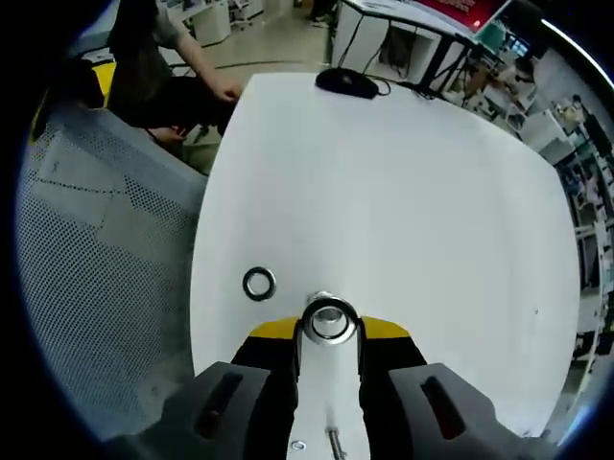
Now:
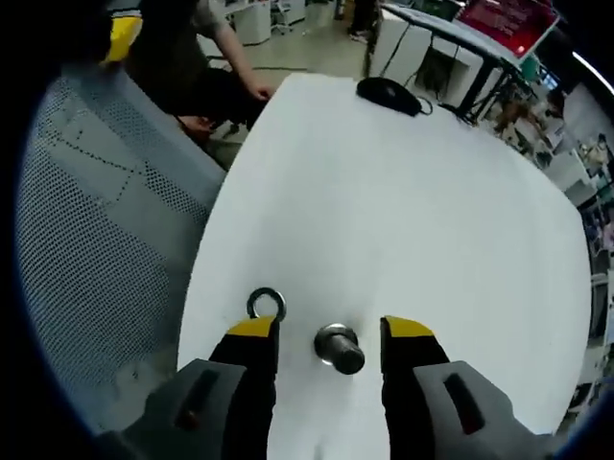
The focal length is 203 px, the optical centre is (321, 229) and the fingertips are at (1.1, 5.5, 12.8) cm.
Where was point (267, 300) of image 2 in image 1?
[259, 278]
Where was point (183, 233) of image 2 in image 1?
[175, 238]
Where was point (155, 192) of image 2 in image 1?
[141, 206]
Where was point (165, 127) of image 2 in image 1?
[143, 148]
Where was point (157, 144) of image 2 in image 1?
[136, 161]
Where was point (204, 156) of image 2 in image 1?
[182, 165]
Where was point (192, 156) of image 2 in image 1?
[170, 167]
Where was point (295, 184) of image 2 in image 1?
[270, 177]
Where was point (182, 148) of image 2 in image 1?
[160, 161]
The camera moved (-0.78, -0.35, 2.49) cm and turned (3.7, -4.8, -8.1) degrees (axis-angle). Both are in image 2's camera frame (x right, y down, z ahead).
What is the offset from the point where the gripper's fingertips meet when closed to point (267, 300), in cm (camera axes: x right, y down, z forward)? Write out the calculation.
Match in image 1: (259, 278)
Lens distortion: too large to triangulate
Estimated depth ≈ 17.1 cm
Right of the camera ≈ -4.9 cm
Down from the camera ≈ 6.5 cm
Offset = (right, down, depth) − fingertips = (-4.9, 6.5, 17.1) − (1.1, 5.5, 12.8) = (-6.0, 1.0, 4.3) cm
Between the fingers? no
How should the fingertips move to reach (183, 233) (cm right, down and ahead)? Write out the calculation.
Match in image 1: (175, 238)
Lens distortion: too large to triangulate
Estimated depth ≈ 19.0 cm
Right of the camera ≈ -15.6 cm
Down from the camera ≈ 0.4 cm
Offset = (right, down, depth) − fingertips = (-15.6, 0.4, 19.0) − (1.1, 5.5, 12.8) = (-16.7, -5.1, 6.2) cm
Between the fingers? no
